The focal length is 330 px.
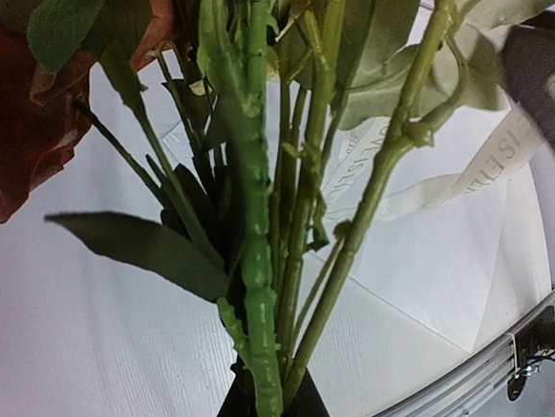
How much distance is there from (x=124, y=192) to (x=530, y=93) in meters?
0.329

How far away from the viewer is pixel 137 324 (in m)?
0.285

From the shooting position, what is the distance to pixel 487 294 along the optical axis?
47.4cm

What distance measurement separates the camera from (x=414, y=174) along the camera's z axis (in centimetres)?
45.3

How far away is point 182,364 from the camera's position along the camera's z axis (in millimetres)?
293

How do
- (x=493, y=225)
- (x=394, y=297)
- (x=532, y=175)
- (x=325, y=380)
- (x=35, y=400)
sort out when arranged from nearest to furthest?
1. (x=35, y=400)
2. (x=325, y=380)
3. (x=394, y=297)
4. (x=493, y=225)
5. (x=532, y=175)

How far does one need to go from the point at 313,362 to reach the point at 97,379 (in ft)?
0.770

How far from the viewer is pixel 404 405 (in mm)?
370

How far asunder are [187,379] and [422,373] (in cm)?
32.3

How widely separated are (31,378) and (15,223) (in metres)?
0.159

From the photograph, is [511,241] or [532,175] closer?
[511,241]

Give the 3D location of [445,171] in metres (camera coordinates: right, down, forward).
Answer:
(0.275, -0.060, 0.482)

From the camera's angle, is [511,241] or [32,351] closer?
[32,351]

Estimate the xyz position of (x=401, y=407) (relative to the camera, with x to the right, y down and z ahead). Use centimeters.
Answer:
(17.0, 27.3, 36.7)

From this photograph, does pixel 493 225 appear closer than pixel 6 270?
No

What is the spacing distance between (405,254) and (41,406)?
47.5cm

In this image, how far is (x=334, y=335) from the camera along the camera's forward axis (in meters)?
0.358

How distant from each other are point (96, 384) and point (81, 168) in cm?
21.9

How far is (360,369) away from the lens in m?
0.361

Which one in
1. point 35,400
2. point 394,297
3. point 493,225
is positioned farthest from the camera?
point 493,225

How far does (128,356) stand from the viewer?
0.903 feet

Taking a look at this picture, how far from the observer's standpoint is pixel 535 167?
0.633m

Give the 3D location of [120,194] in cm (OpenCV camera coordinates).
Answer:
(-15.9, -1.4, 30.4)
